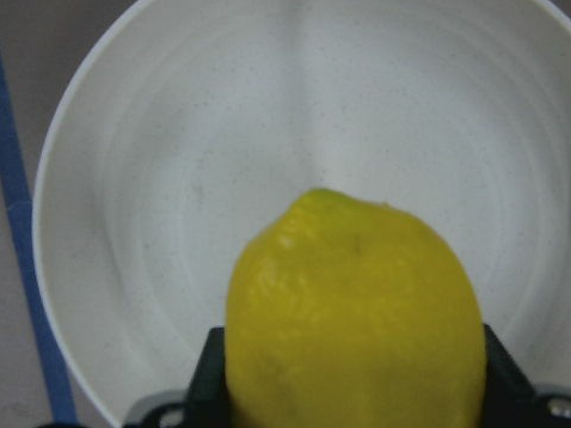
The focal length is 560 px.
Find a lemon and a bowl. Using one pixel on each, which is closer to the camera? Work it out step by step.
Lemon: pixel (356, 337), depth ≈ 11.3 cm
Bowl: pixel (378, 65), depth ≈ 18.9 cm
Comparison: 11.3 < 18.9
Closer to the camera: lemon
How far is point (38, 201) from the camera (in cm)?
17.4
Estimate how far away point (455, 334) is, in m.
0.121
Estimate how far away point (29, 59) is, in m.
0.196
